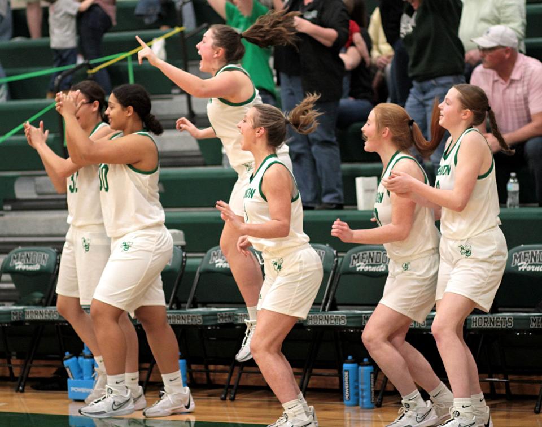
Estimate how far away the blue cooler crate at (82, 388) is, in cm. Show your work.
Edges: (67, 383), (94, 383)
Actual size ≈ 17.9 cm
Apparent size = 94 - 67 = 27 px
Focal length ≈ 1930 px
Depth = focal length × actual size / apparent size = 1930 × 17.9 / 27 = 1279.5 cm
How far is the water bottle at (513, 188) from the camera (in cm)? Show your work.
Edges: (512, 172), (512, 208)
Actual size ≈ 25.6 cm
Apparent size = 208 - 172 = 36 px
Depth = focal length × actual size / apparent size = 1930 × 25.6 / 36 = 1372.4 cm
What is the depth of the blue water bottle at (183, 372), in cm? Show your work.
Edges: (181, 354), (184, 386)
Actual size ≈ 21.7 cm
Apparent size = √((184 - 181)² + (386 - 354)²) = 32 px
Depth = focal length × actual size / apparent size = 1930 × 21.7 / 32 = 1308.8 cm
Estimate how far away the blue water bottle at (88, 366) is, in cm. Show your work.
Edges: (86, 349), (86, 379)
Actual size ≈ 20.8 cm
Apparent size = 379 - 349 = 30 px
Depth = focal length × actual size / apparent size = 1930 × 20.8 / 30 = 1338.1 cm
